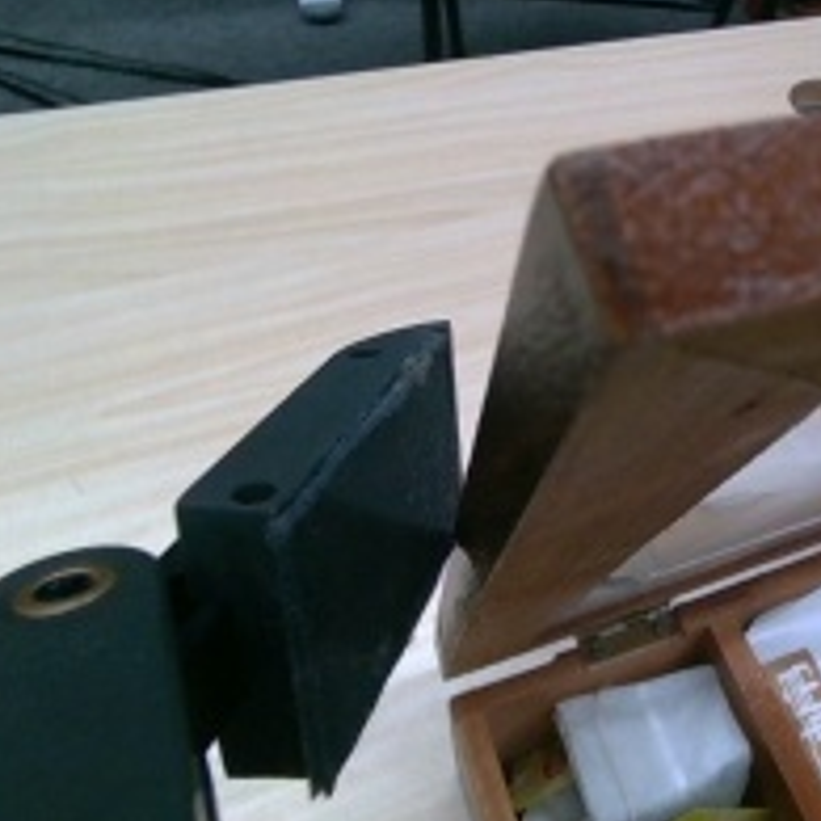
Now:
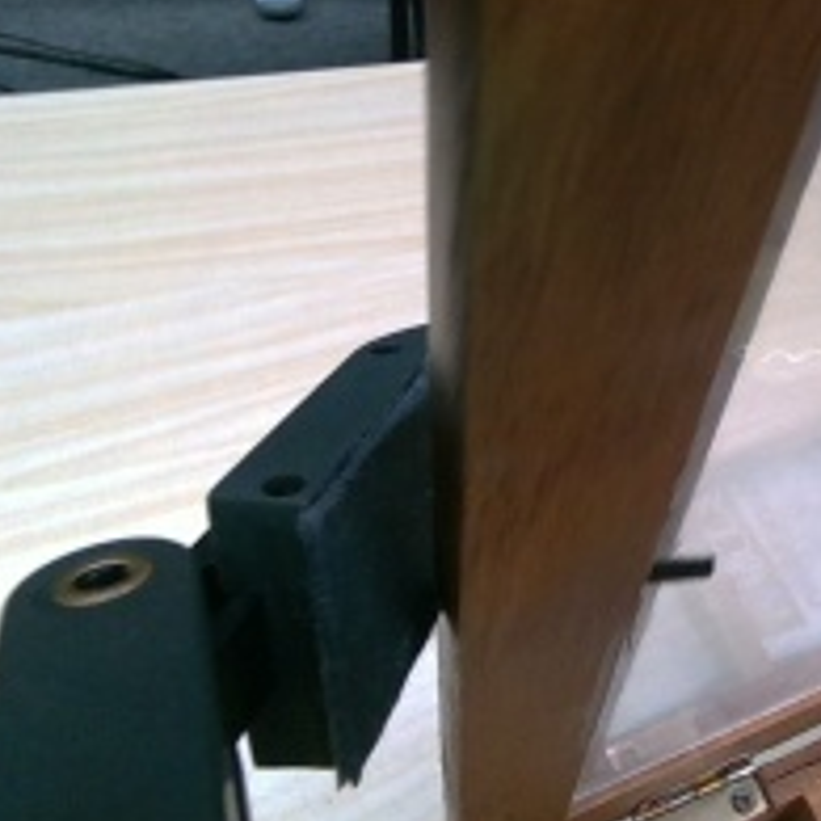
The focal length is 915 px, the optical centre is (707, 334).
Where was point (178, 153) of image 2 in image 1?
[230, 148]
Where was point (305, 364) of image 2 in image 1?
[337, 319]
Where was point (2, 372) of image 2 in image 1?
[96, 329]
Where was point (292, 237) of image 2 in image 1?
[326, 217]
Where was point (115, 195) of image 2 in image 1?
[180, 185]
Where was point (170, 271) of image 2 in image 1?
[226, 246]
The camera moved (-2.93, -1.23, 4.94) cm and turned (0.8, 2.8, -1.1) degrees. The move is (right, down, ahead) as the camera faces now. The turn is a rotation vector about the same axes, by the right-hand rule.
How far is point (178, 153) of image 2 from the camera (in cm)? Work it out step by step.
Same point in image 1: (230, 148)
Lens distortion: small
Corrected for the turn = (230, 148) rotated by (-0.8, -2.8, 1.1) degrees = (177, 147)
Shift in y = 147 - 153 = -6 px, too small to triangulate
Depth by eye ≈ 32.5 cm
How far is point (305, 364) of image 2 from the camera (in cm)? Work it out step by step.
Same point in image 1: (337, 319)
Lens distortion: small
Corrected for the turn = (337, 319) rotated by (-0.8, -2.8, 1.1) degrees = (284, 324)
Shift in y = 324 - 364 = -40 px
Pixels from centre = 324 - 334 = -10 px
Depth = (focal length × move down - pixels from centre × move ahead) / shift = (915 × (-1.23) - (-10) × 4.94) / (-40) = (-1125.45 - (-49.4)) / (-40) = -1076.05 / (-40) = 26.9 cm
